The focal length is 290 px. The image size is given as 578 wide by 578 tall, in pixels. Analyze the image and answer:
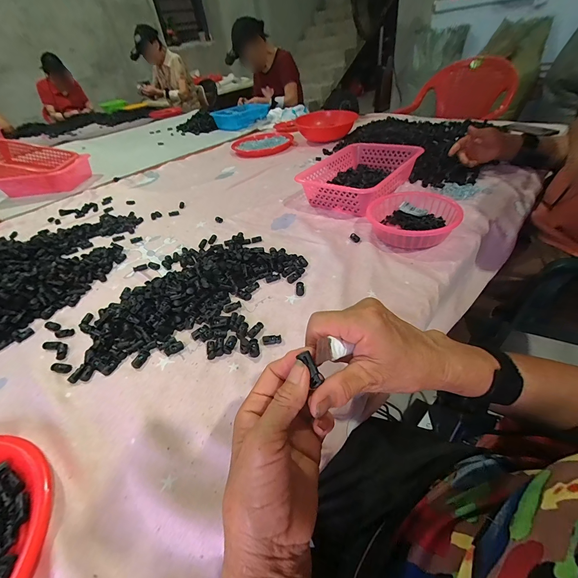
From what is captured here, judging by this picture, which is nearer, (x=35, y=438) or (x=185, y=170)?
(x=35, y=438)

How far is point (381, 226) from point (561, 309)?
359 millimetres

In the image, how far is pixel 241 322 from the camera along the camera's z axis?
44.3 cm

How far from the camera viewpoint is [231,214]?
2.423 ft

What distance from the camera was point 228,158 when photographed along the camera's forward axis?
42.67 inches

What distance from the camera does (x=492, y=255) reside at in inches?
22.97

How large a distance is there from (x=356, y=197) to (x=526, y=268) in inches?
13.95

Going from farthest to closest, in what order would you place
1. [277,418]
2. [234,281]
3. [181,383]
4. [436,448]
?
1. [234,281]
2. [181,383]
3. [436,448]
4. [277,418]

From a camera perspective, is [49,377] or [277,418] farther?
[49,377]

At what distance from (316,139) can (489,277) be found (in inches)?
31.20

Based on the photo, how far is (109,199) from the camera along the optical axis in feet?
2.932

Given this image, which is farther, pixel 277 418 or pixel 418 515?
pixel 418 515

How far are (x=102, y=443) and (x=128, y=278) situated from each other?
33.1cm

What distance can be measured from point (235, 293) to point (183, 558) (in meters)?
0.335

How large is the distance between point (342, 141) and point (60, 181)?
3.327ft

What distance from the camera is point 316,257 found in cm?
55.3

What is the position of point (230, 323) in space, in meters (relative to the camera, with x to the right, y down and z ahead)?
(-0.091, 0.053, 0.445)

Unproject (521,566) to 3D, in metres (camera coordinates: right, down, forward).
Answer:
(0.134, 0.160, 0.167)

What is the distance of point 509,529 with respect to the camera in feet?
0.638

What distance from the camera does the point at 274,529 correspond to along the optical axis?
0.174 metres

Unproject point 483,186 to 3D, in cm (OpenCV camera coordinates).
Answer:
(44.9, -23.7, 66.9)

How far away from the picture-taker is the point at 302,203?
0.736 metres

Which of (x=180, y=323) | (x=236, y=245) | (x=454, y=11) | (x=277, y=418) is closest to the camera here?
(x=277, y=418)
